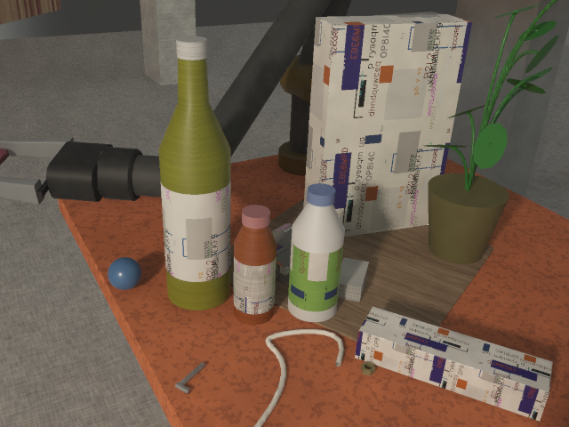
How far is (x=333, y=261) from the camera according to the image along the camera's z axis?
648 mm

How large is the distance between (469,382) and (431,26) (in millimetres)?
432

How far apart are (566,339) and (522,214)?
308 mm

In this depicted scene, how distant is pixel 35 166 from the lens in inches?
99.44

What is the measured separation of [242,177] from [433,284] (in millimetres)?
403

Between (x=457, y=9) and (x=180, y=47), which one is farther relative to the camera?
(x=457, y=9)

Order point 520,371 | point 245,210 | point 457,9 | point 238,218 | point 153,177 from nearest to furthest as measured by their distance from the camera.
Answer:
1. point 520,371
2. point 245,210
3. point 153,177
4. point 238,218
5. point 457,9

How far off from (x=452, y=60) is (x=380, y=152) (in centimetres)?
15.0

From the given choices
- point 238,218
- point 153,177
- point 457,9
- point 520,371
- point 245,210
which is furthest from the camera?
point 457,9

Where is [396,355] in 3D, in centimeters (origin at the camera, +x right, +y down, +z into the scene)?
(11.3, 14.4, 60.4)

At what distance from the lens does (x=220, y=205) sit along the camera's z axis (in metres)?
0.640

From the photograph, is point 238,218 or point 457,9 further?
point 457,9

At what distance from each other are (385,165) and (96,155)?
382mm

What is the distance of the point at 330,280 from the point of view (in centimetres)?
65.8

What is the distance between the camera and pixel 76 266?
1879 mm

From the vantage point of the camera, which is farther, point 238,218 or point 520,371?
point 238,218

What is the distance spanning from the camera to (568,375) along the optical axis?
0.623 meters

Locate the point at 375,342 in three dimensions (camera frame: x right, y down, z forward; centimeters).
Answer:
(9.3, 13.2, 60.8)

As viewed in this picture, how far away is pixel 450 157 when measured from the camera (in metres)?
2.500

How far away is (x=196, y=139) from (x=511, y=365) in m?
0.381

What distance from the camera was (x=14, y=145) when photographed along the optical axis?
0.799 meters

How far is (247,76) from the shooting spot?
2.578ft

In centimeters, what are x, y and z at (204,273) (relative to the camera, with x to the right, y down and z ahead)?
(-9.0, 6.7, 66.8)
